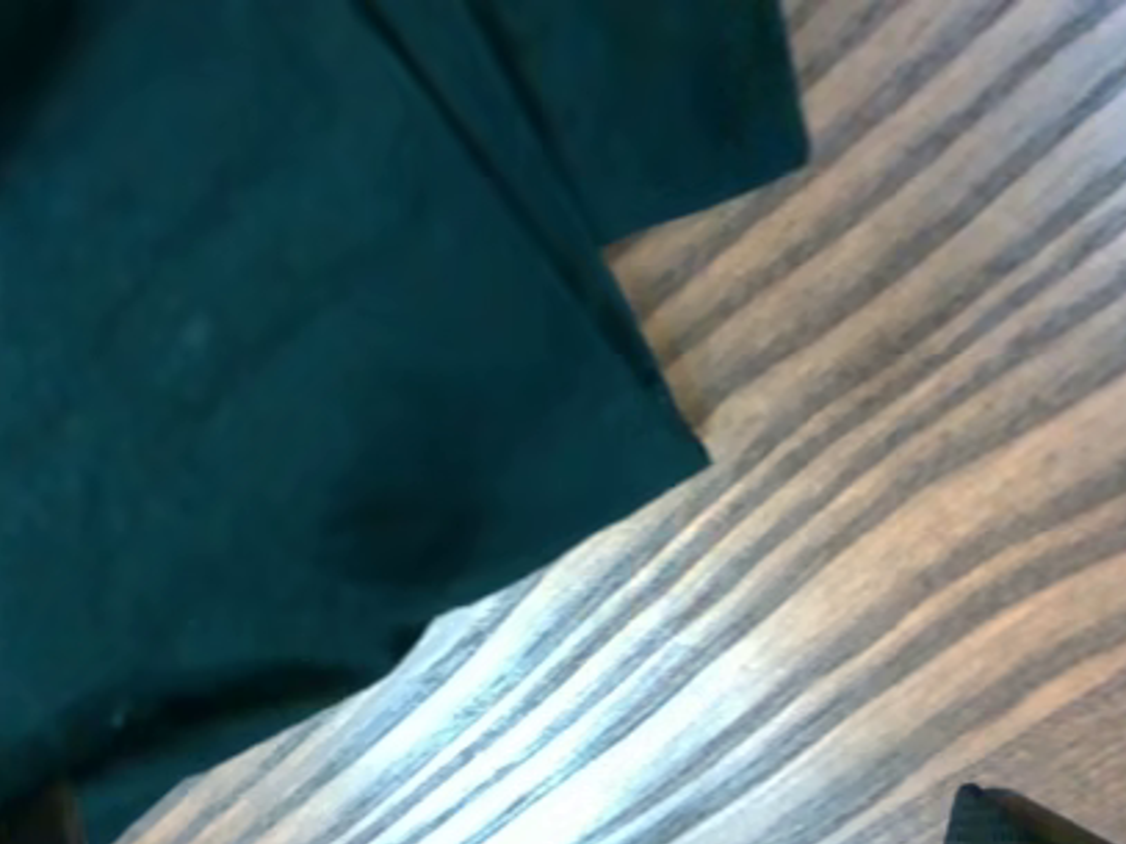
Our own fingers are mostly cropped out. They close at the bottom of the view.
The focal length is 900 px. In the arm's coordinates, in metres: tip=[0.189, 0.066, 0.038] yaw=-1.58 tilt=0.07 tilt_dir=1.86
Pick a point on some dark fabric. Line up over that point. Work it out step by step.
Dark fabric: pixel (89, 488)
Going straight down, the gripper lands at: (558, 572)
Gap right in the picture: about -0.073 m
Gap up in the picture: about 0.013 m
Picture right, in the arm's axes = (cos(yaw), sin(yaw)) = (cos(-1.58), sin(-1.58)) = (-0.009, -1.000)
Picture up, in the arm's axes = (-sin(yaw), cos(yaw)) = (1.000, -0.009)
Move = gap right * picture right + gap up * picture up = -0.073 * (-0.009, -1.000) + 0.013 * (1.000, -0.009) = (0.014, 0.073) m
New position = tip + move = (0.189, 0.066) + (0.014, 0.073) = (0.203, 0.139) m
Distance to move = sqrt(0.014^2 + 0.073^2) = 0.074 m
Lined up to begin with (within 0.02 m)? 0.074 >= 0.02, so no
